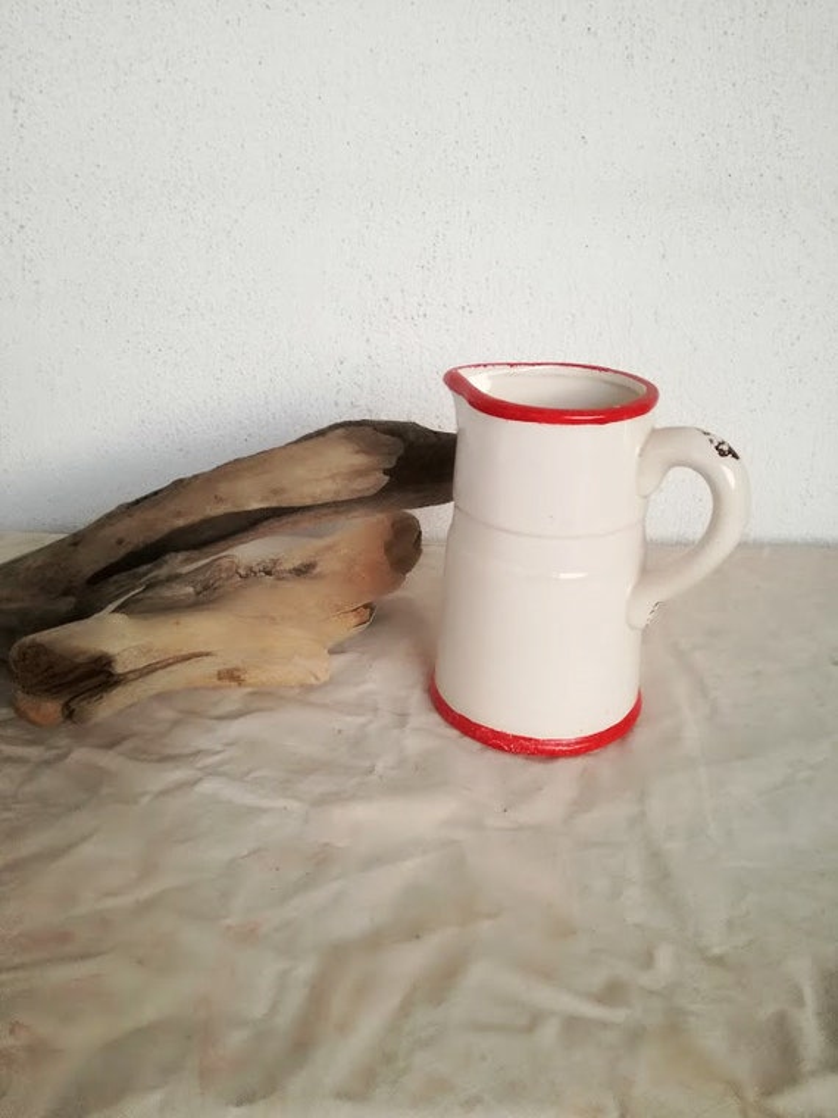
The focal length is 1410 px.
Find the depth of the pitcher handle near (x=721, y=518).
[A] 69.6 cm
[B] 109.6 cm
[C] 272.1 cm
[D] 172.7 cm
A
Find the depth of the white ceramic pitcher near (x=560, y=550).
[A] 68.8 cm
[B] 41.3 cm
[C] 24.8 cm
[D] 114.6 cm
A
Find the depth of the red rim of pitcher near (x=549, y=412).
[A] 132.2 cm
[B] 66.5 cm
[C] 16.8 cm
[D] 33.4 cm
B
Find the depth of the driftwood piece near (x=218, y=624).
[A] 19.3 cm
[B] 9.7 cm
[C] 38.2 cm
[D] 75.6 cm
D
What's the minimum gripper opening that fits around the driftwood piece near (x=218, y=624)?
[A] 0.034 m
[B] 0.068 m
B
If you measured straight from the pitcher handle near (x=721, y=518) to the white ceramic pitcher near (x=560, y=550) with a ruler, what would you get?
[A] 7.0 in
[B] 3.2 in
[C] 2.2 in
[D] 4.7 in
B
